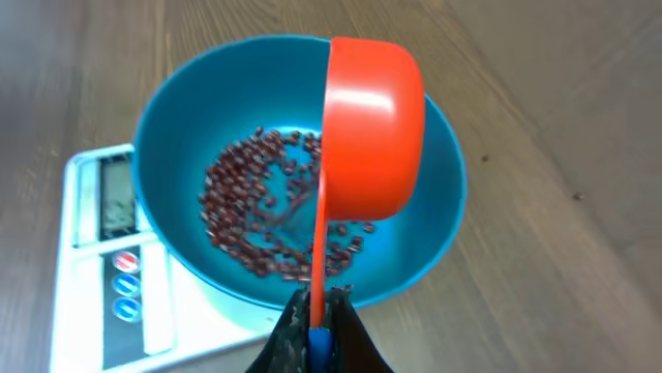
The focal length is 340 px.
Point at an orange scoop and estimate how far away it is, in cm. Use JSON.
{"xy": [373, 124], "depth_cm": 9.3}
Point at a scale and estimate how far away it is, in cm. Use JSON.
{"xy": [141, 317], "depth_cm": 18.9}
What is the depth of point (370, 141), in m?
0.093
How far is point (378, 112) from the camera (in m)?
0.093
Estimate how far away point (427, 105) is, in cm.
20.4
